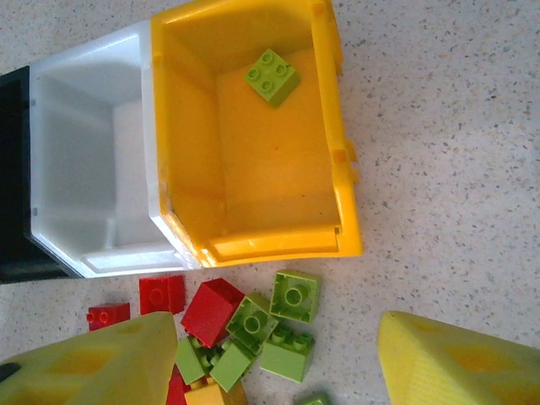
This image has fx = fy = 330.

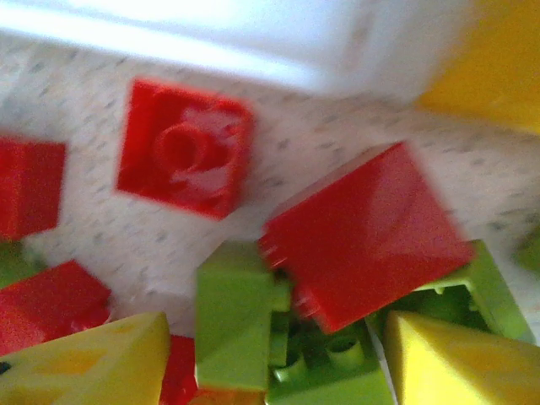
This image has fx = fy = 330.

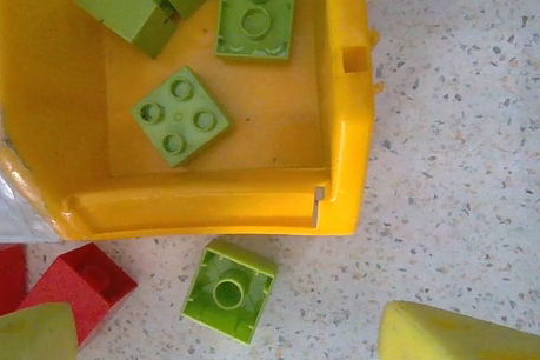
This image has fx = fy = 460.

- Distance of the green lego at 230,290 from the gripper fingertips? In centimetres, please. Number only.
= 10.5
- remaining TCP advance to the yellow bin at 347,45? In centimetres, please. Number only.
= 6.0
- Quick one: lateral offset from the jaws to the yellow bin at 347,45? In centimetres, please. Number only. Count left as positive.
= -3.4
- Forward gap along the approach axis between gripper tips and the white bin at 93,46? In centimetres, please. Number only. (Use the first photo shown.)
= 20.6
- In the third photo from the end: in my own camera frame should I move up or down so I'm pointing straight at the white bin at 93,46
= up
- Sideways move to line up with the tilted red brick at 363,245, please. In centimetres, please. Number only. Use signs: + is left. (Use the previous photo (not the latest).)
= -2.0
